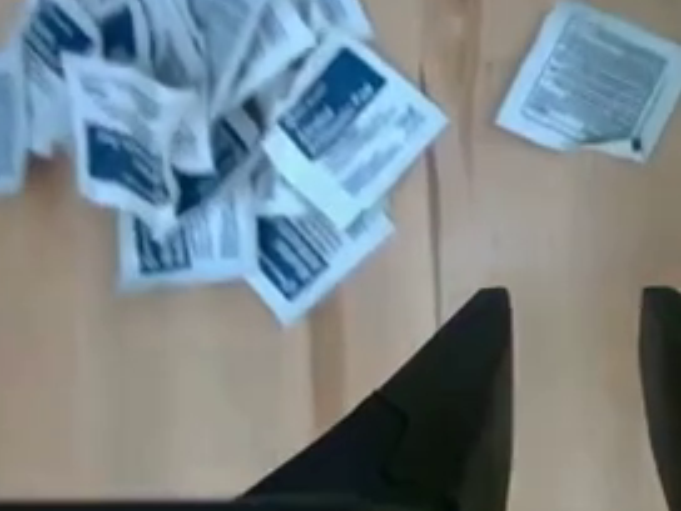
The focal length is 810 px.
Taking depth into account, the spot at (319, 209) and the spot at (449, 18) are 7.7 cm apart.
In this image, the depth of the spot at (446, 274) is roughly 26.8 cm.
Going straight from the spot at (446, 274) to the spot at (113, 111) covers 11.5 cm.
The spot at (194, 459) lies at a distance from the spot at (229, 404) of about 2.2 cm.
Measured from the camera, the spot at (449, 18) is 26.7 cm away.
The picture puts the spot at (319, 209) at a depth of 27.0 cm.
